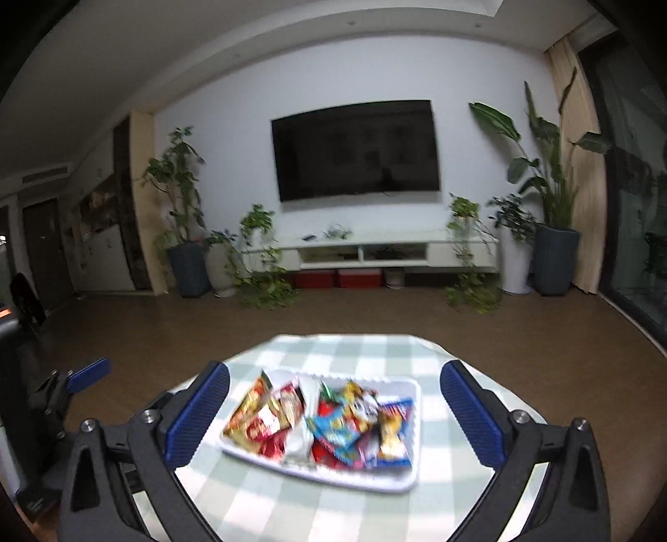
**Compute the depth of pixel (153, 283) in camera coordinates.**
about 248 cm

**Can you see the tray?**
yes

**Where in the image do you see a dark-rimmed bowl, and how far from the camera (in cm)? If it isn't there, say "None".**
None

